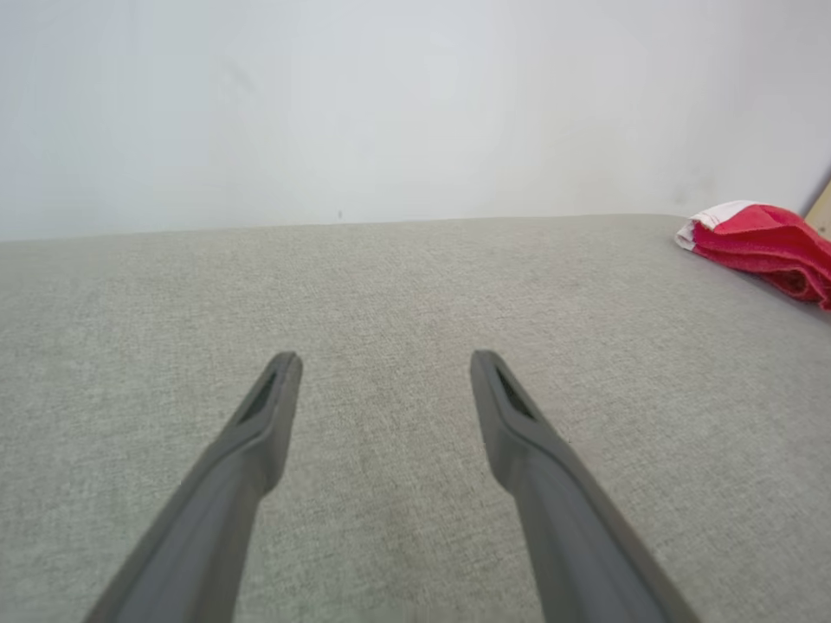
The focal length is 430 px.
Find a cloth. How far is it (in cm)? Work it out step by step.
Location: (753, 236)
Edges: (792, 296), (820, 235)
Apparent size = √((820 − 792)² + (296 − 235)²) = 67 px
Actual size ≈ 5.4 cm
Depth = focal length × actual size ÷ apparent size = 430 × 5.4 ÷ 67 = 34.7 cm
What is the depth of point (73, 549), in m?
0.121
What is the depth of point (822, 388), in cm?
23.7
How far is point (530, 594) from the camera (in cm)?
12.8
